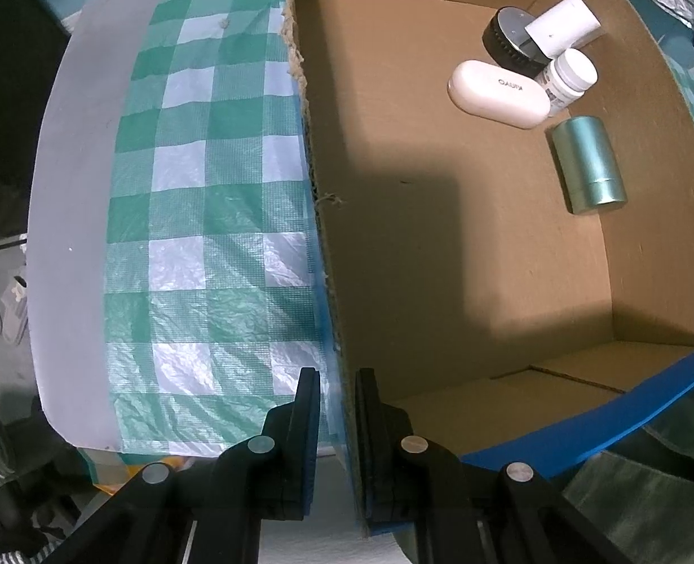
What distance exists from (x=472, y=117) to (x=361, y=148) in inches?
3.32

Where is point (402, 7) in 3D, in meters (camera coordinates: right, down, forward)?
(0.046, -0.215, 0.205)

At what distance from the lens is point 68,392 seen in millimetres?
163

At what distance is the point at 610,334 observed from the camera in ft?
0.675

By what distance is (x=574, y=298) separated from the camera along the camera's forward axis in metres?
0.203

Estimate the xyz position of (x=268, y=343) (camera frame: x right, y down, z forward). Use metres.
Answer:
(-0.043, 0.033, 0.182)

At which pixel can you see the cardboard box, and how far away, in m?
(448, 247), 0.195 m

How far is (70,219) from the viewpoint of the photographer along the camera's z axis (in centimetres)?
17.1

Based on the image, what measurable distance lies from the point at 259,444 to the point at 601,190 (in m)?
0.230

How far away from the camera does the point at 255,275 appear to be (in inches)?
7.23

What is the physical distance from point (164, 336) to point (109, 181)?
0.349ft

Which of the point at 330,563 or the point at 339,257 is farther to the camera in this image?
the point at 330,563

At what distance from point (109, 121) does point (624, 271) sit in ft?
1.248

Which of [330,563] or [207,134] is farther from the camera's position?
[330,563]

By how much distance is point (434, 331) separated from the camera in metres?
0.190

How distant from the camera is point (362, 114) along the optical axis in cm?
19.4

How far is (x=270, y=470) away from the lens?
0.239 feet

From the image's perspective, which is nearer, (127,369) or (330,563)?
(127,369)
